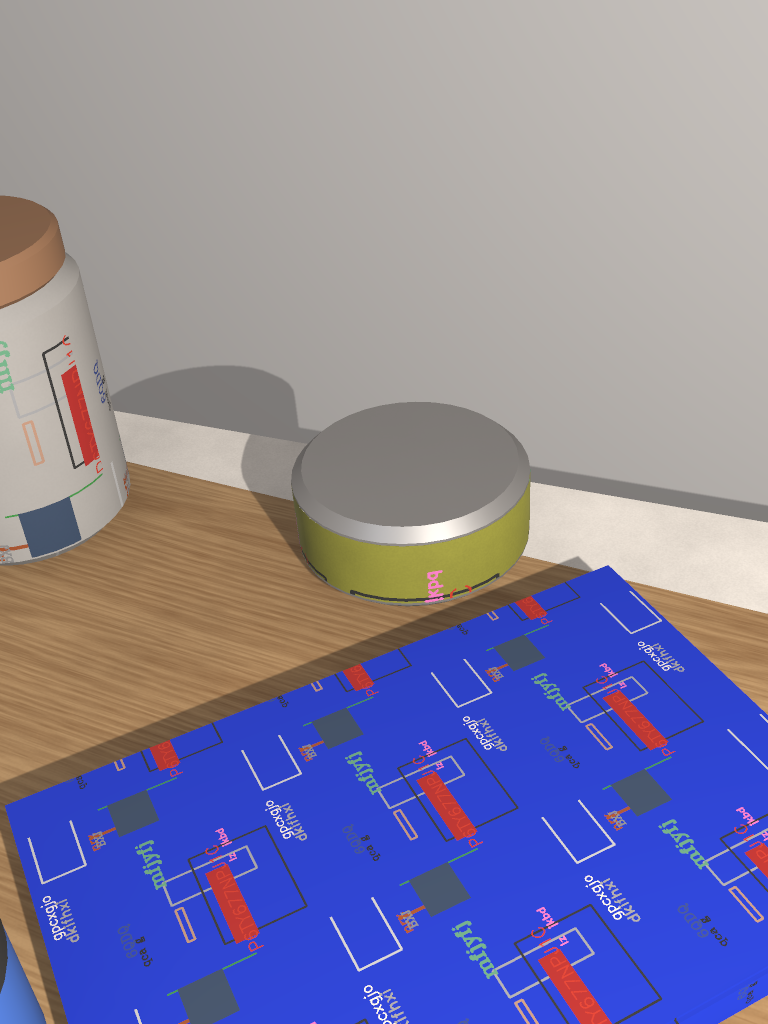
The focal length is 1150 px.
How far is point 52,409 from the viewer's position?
39.7cm

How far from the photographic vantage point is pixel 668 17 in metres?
0.586

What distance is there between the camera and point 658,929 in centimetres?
28.1

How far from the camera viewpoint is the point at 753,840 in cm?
30.0

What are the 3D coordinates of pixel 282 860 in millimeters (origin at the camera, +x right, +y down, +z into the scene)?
(-27, 92, 304)

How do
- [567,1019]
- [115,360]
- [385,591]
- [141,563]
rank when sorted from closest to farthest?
[567,1019]
[385,591]
[141,563]
[115,360]

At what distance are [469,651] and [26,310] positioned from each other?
7.16 inches

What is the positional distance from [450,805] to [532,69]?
0.452 metres

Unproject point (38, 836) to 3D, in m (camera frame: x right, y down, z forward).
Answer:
(-0.095, 0.089, 0.315)

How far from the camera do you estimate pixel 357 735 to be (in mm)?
337

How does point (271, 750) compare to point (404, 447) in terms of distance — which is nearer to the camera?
point (271, 750)

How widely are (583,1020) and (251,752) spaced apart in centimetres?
11.9

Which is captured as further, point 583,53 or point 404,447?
point 583,53

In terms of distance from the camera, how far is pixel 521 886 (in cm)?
29.3

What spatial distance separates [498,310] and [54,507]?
0.383 metres

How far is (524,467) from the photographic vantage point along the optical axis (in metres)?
0.403

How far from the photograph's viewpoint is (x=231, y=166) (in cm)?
73.4
